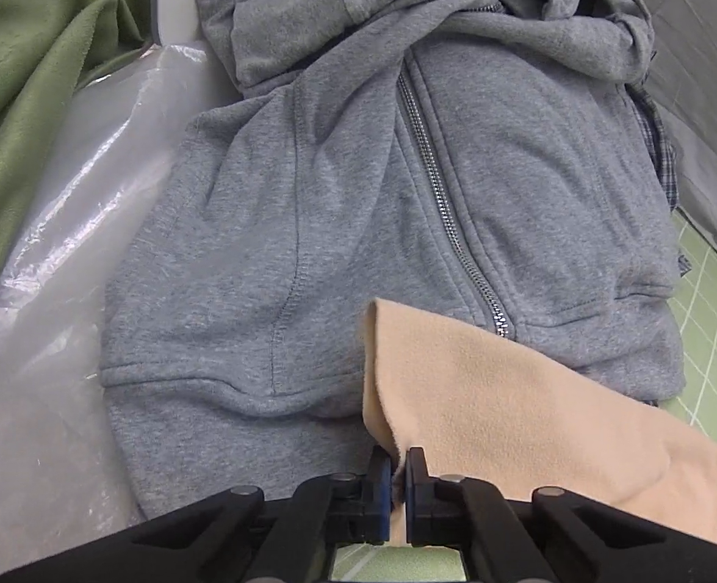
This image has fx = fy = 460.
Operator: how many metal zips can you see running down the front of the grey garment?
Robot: just one
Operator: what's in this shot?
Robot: A black gripper is holding a peach-coloured cloth over a grey zip-up top, with clear plastic and green fabric to the left and a green gridded surface underneath.
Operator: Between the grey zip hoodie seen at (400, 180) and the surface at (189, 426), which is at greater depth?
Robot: grey zip hoodie seen at (400, 180)
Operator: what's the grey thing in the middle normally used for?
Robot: wearing to keep warm
